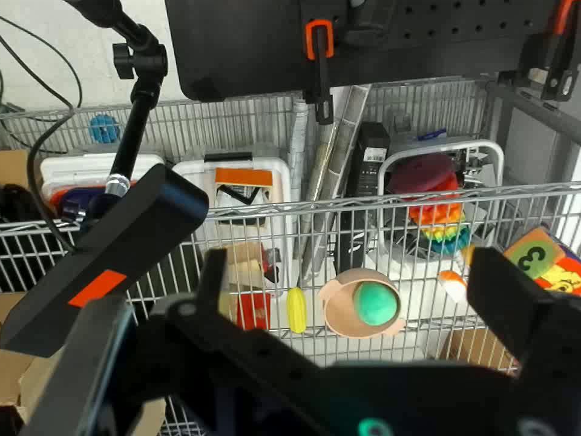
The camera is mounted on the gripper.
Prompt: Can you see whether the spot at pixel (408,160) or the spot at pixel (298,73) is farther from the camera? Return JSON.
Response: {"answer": "spot at pixel (408,160)"}

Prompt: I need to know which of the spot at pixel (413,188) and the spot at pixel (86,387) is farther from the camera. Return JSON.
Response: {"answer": "spot at pixel (413,188)"}

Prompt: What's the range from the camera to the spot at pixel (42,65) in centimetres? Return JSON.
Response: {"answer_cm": 119.1}

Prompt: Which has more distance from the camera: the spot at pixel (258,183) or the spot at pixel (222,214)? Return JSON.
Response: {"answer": "spot at pixel (258,183)"}

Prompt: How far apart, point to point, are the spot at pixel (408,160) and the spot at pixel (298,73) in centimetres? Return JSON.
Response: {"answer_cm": 72.1}

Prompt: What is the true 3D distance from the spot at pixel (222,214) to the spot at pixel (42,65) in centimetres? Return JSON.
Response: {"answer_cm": 88.7}

